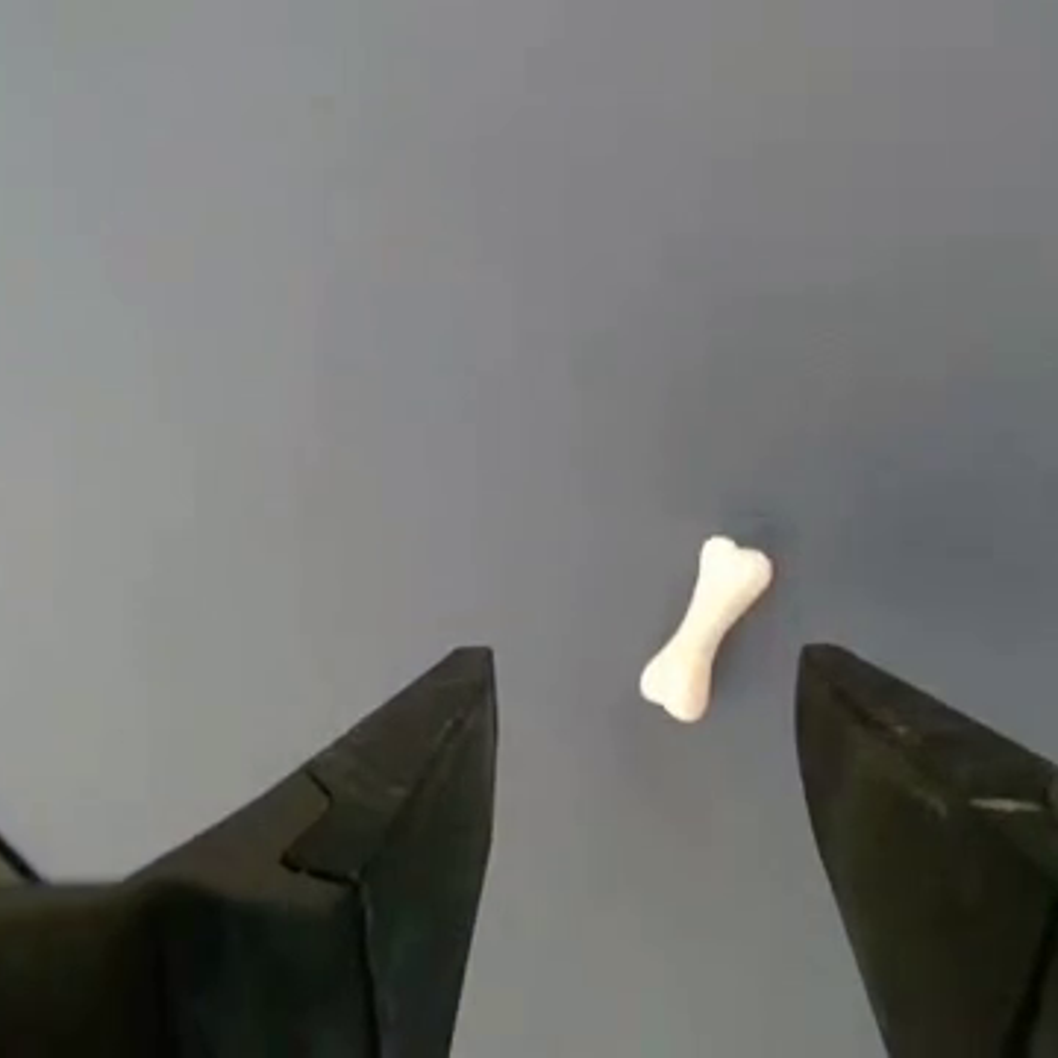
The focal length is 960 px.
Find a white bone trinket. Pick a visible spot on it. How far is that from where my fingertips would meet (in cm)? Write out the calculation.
Where the fingertips would meet: at (658, 689), depth ≈ 10.9 cm
White bone trinket: at (700, 624), depth ≈ 13.5 cm
Ahead = object depth - fingertip depth = 13.5 - 10.9 = 2.6 cm
Right of the fingertips ≈ 0.9 cm
Down from the fingertips ≈ -0.5 cm
Total distance = sqrt(ahead^2 + right^2 + down^2) = sqrt(2.6^2 + 0.9^2 + (-0.5)^2) = 2.8 cm
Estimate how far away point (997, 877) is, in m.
0.068
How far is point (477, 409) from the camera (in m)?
0.141
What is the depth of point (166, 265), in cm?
15.3
